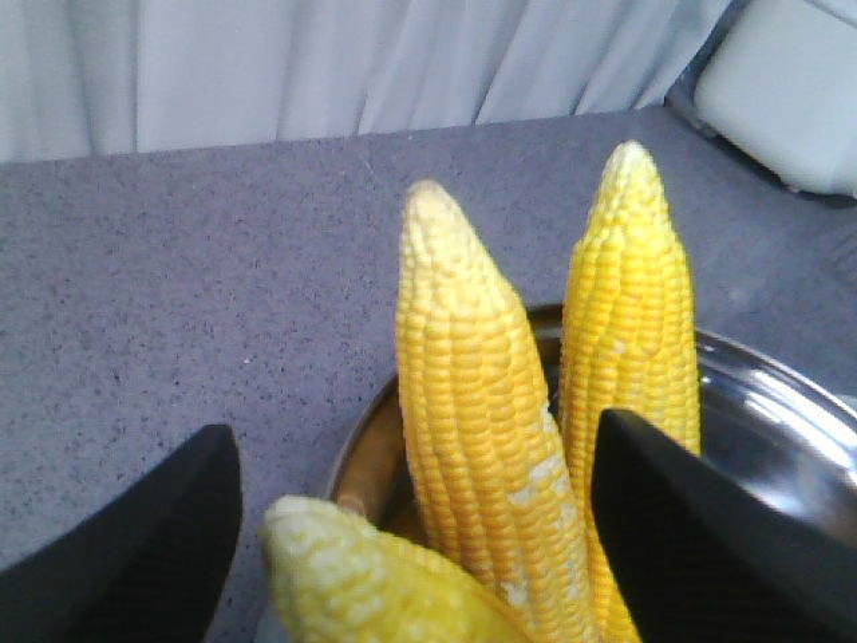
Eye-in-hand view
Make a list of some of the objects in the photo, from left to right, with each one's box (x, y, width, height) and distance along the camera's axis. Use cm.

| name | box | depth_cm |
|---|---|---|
| yellow corn cob | [261, 496, 271, 147] | 10.2 |
| dark metal bowl | [319, 304, 538, 243] | 27.1 |
| yellow corn cob | [396, 181, 199, 461] | 18.2 |
| yellow corn cob | [560, 141, 140, 502] | 22.2 |
| white plastic container | [694, 0, 163, 197] | 65.8 |

